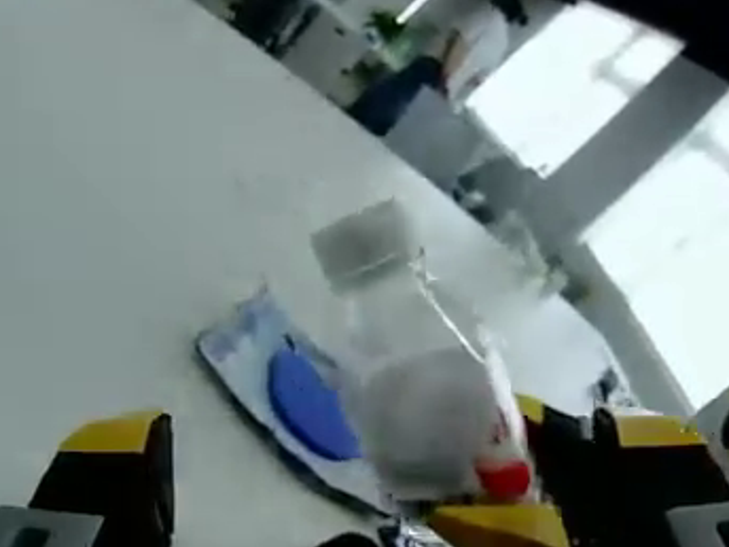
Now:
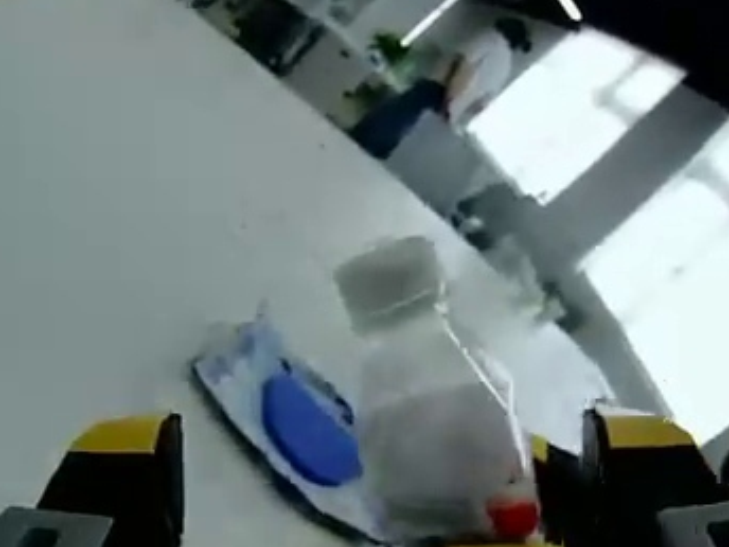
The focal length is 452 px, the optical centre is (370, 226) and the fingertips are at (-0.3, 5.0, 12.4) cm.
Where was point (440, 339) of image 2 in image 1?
[416, 301]
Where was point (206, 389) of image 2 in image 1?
[210, 366]
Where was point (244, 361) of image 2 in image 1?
[248, 338]
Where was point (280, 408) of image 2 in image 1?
[286, 384]
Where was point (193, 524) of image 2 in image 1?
[189, 514]
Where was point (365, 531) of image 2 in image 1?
[374, 504]
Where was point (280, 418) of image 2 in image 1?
[286, 394]
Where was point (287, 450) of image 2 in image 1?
[294, 426]
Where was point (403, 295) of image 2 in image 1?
[370, 259]
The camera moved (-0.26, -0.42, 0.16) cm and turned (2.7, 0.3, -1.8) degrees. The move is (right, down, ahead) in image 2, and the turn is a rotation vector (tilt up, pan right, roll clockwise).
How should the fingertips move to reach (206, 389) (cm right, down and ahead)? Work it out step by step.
Match in image 1: (210, 366)
Lens distortion: too large to triangulate
Depth ≈ 29.9 cm
Right of the camera ≈ -12.0 cm
Down from the camera ≈ 11.9 cm
From the fingertips = (right, down, depth) − fingertips = (-12.0, 11.9, 29.9) − (-0.3, 5.0, 12.4) = (-11.7, 6.9, 17.5) cm
Between the fingers? no
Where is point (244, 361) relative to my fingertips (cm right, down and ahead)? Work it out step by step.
Match in image 1: (248, 338)
Lens distortion: small
Corrected for the turn = (248, 338) rotated by (-2.7, -0.3, 1.8) degrees = (240, 357)
Shift in x = 240 − 244 = -4 px, too small to triangulate
Depth ≈ 33.5 cm
Right of the camera ≈ -9.9 cm
Down from the camera ≈ 10.6 cm
From the fingertips = (right, down, depth) − fingertips = (-9.9, 10.6, 33.5) − (-0.3, 5.0, 12.4) = (-9.6, 5.6, 21.1) cm
Between the fingers? no
